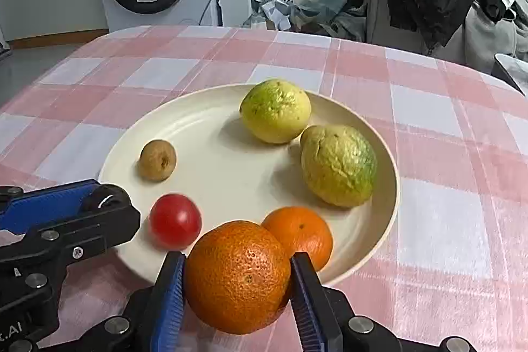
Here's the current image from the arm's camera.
> Is the tangerine or the small brown fruit the nearer one?
Going with the tangerine.
> More than 2 inches wide: is that true of the small brown fruit? Yes or no?
No
> Checking: how far is the cream plate from my camera right now? Give it in inches.
Around 9.3 inches.
> Work out how far the tomato is from the camera's viewpoint. Give it in inches.
The tomato sits about 7.0 inches away.
